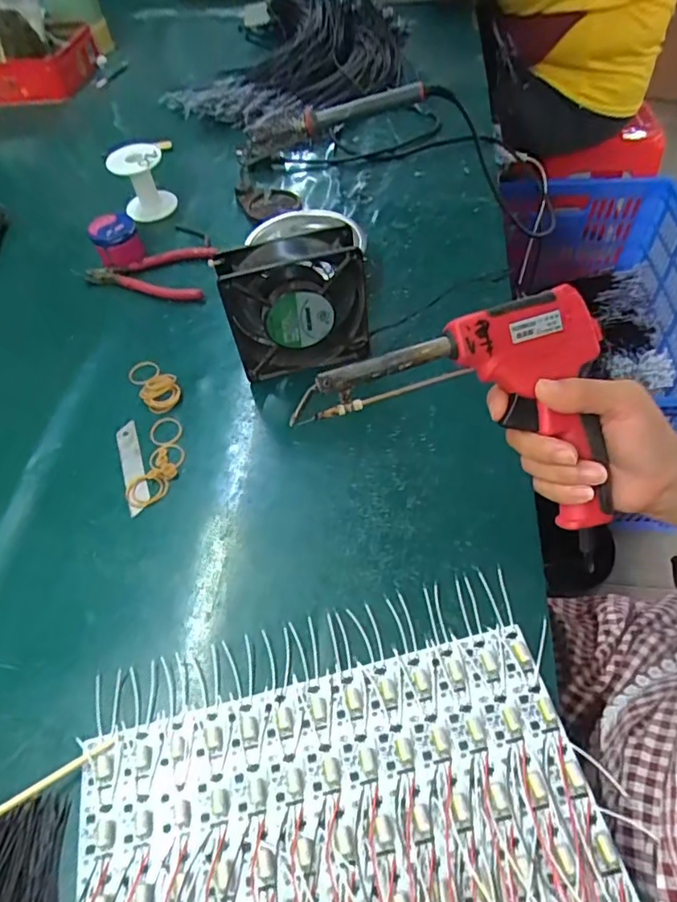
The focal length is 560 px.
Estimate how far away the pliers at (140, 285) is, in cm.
64.7
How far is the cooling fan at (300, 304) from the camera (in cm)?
50.8
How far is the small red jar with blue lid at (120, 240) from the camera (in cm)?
65.9
